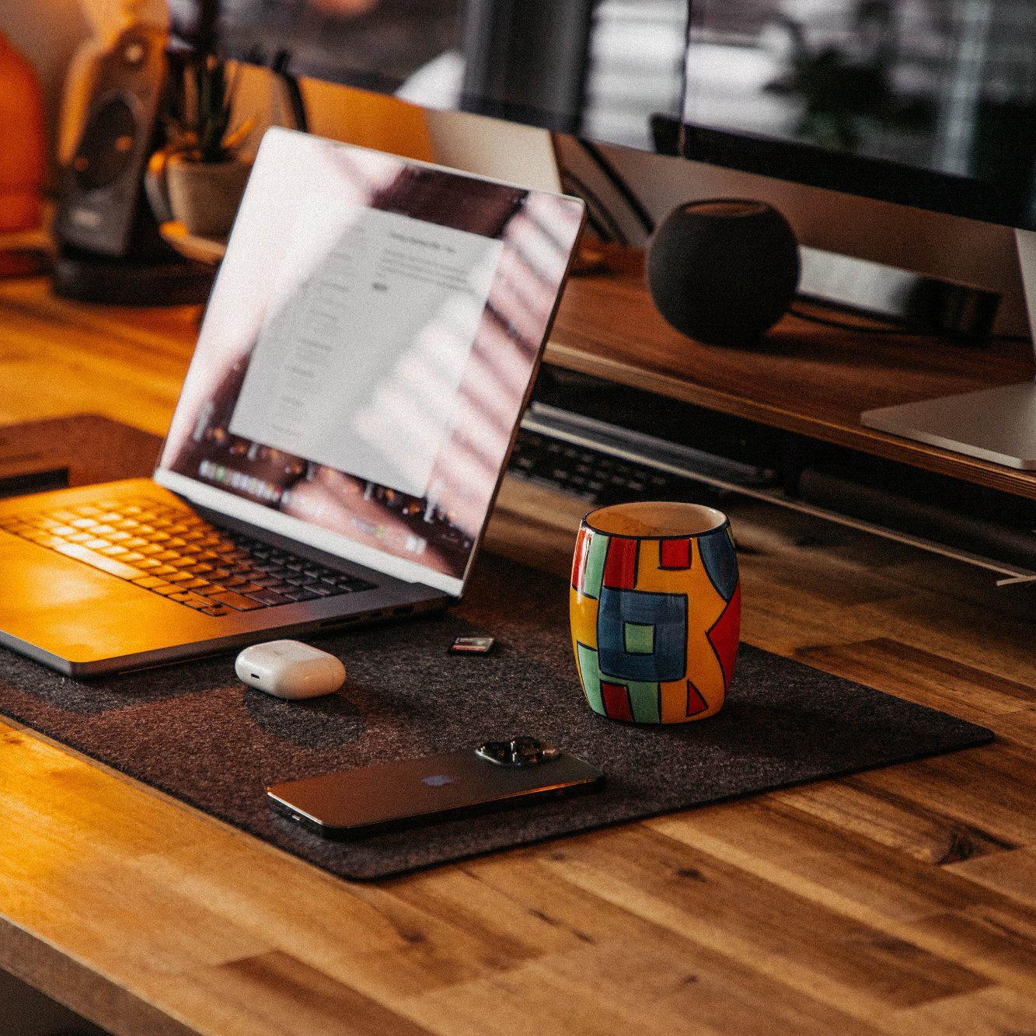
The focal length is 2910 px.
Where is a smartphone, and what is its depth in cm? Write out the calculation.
Location: (432, 789)
Endpoints: (273, 807), (600, 770)
Size in pixels = √((600 − 273)² + (807 − 770)²) = 329 px
True size ≈ 14.2 cm
Distance = focal length × true size ÷ size in pixels = 2910 × 14.2 ÷ 329 = 125.6 cm
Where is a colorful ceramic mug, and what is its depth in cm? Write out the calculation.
Location: (654, 612)
Endpoints: (653, 503), (656, 722)
Size in pixels = √((656 − 653)² + (722 − 503)²) = 219 px
True size ≈ 10.0 cm
Distance = focal length × true size ÷ size in pixels = 2910 × 10.0 ÷ 219 = 132.9 cm
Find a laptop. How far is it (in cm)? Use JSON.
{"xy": [278, 434], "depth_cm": 156.3}
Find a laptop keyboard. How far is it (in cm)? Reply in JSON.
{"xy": [180, 554], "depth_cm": 151.3}
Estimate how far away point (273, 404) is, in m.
1.568
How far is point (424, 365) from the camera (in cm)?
150.2
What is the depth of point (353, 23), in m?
1.988
